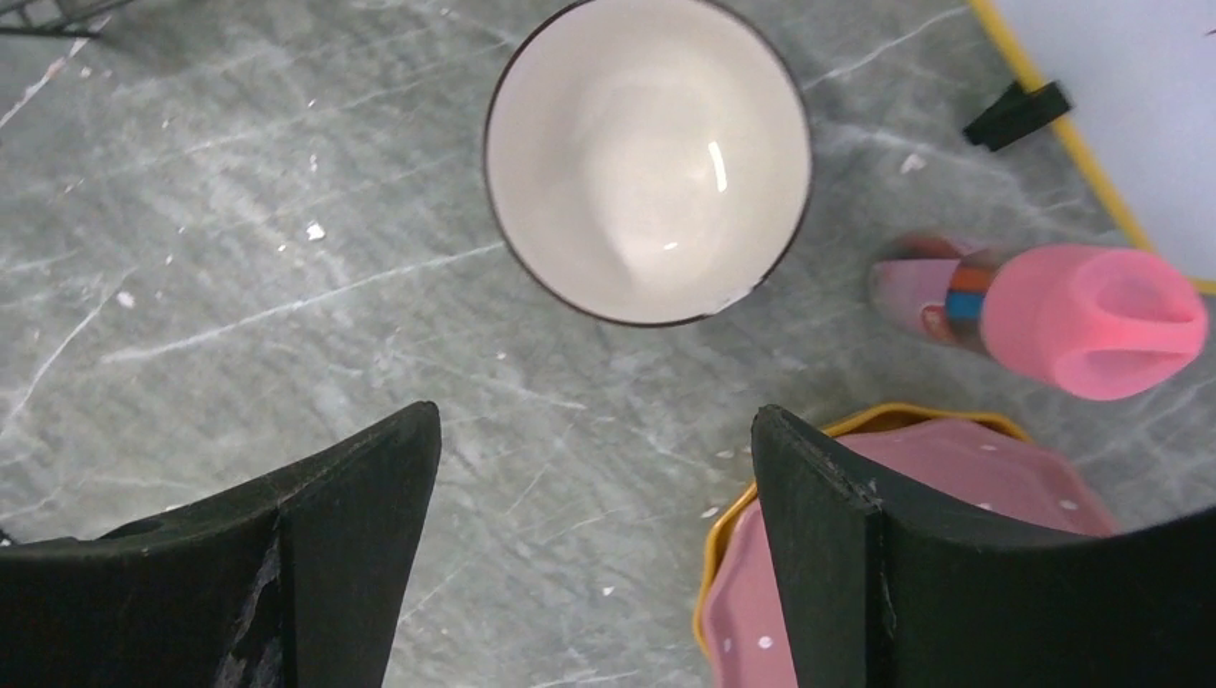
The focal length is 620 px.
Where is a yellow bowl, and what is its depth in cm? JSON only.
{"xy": [888, 416], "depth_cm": 27.6}
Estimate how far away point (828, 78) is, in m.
0.27
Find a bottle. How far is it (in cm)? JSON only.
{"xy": [1083, 314], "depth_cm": 16.0}
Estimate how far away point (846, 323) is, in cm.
29.1
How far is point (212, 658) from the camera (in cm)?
6.7
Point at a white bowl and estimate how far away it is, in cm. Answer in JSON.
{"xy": [647, 135], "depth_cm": 26.3}
